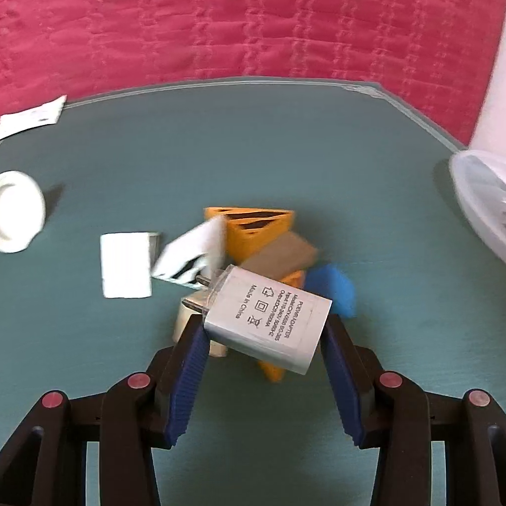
Question: If a hook dragged the white round lid horizontally until it lined up with the picture's centre, would it move left or right?
Answer: Right

Question: Sliding the white round lid straight sideways out of the frame, which way is the longer trip, right or left?
Answer: Right

Question: Looking at this photo directly, which side of the picture is the white paper slip on, right or left?
Answer: Left

Question: If rows were numbered upward starting from the bottom edge, which of the white paper slip or the orange triangular block seen at (253, 226) would be in a higher-numbered row?
Answer: The white paper slip

